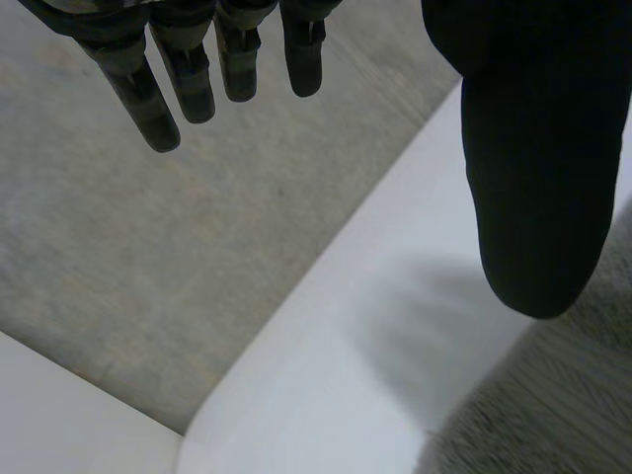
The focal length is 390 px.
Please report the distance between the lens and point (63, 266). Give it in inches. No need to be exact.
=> 20 inches from the camera.
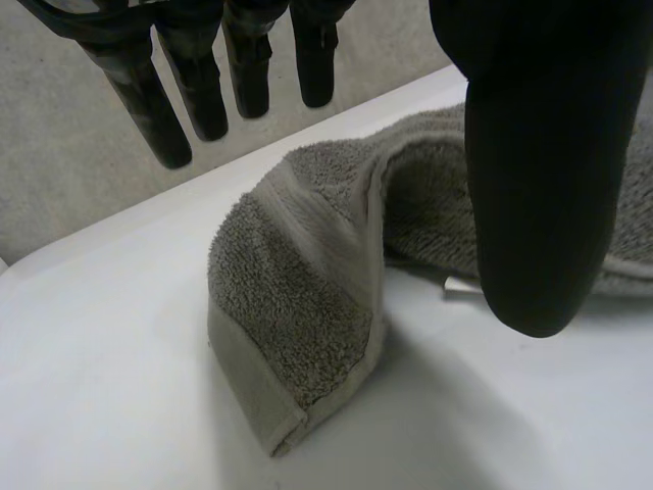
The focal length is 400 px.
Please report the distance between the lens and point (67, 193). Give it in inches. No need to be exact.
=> 22 inches from the camera.
